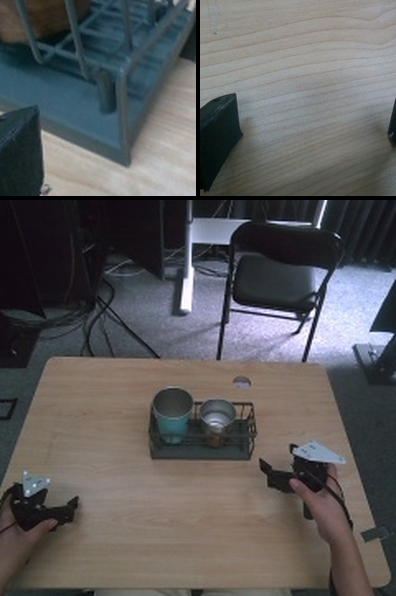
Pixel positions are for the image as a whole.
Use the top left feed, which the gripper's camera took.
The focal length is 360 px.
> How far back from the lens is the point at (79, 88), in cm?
19.6
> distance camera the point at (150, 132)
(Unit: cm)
19.3
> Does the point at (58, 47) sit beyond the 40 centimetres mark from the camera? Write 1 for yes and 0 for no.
0
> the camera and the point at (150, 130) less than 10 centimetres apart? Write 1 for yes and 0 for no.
0
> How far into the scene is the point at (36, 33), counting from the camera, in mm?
180
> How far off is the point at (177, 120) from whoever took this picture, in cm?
19.6
